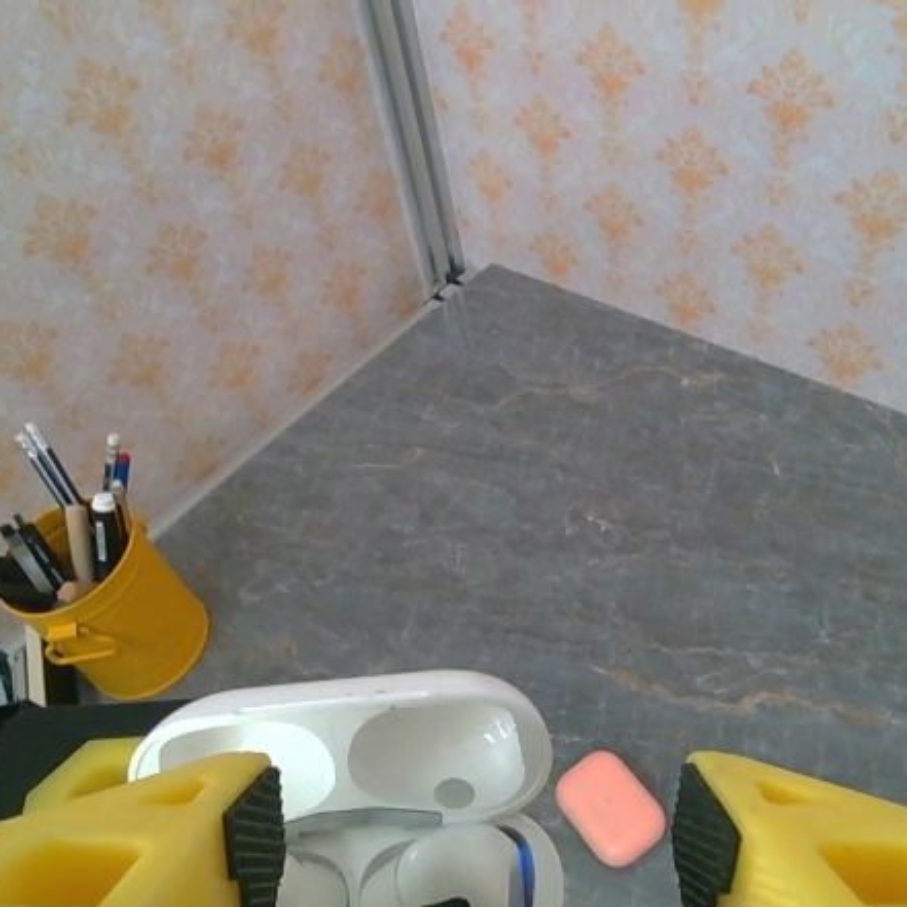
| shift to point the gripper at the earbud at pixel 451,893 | Left 0.4 centimetres and down 2.9 centimetres. |
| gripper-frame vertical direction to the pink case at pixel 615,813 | Down. |
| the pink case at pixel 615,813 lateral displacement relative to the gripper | Right 7.7 centimetres. |
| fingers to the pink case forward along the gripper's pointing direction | 25.0 centimetres. |
